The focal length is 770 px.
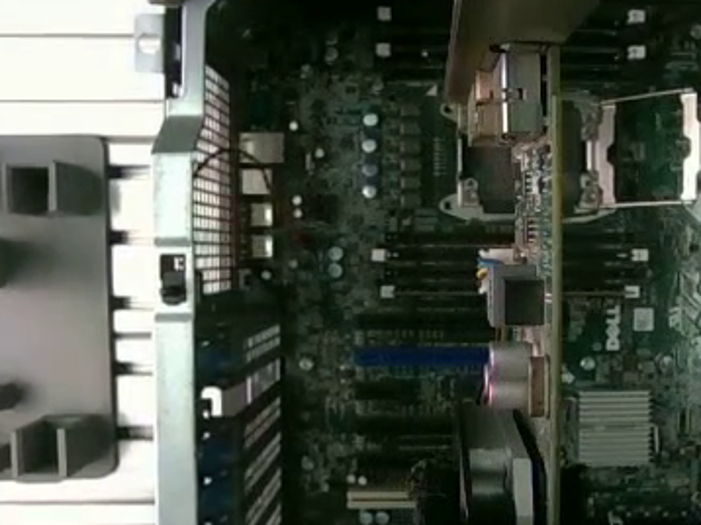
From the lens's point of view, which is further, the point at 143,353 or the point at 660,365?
the point at 143,353

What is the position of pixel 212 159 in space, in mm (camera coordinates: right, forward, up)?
(-64, 377, 49)

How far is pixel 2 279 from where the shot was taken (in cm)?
49.6

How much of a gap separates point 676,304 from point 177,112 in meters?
0.295

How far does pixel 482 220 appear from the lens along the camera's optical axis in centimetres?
44.6

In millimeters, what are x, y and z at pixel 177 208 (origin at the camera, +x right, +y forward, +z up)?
(-66, 313, 21)

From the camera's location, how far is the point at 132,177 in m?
0.491

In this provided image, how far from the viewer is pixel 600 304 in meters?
0.438

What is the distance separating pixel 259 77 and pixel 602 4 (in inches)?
8.02

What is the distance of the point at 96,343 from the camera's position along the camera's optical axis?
1.613 feet

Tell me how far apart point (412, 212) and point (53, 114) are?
22.9 centimetres

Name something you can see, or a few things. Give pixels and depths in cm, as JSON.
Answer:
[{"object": "gpu", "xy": [535, 377], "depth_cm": 13.9}, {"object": "motherboard", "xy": [361, 218], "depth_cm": 45.4}]

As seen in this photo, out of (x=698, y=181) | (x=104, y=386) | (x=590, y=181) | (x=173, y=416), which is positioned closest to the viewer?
(x=173, y=416)

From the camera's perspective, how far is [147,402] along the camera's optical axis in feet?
1.616

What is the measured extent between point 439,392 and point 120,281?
20.7 centimetres

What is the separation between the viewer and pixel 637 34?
42.2 centimetres

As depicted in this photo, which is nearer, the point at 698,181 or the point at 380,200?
the point at 698,181

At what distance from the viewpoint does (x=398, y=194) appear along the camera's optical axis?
1.484 feet
